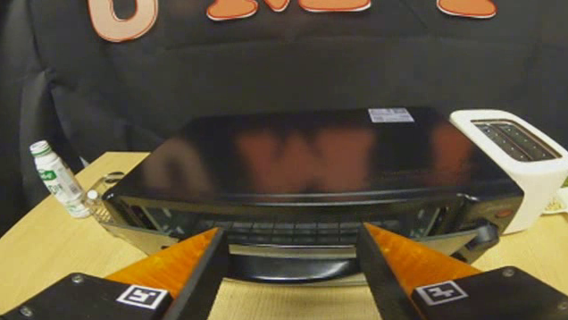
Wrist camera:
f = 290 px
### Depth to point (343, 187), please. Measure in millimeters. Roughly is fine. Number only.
238

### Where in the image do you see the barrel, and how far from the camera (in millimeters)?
not visible

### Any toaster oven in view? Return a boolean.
true

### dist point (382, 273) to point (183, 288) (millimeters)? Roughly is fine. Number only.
79

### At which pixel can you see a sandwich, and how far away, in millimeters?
not in the image

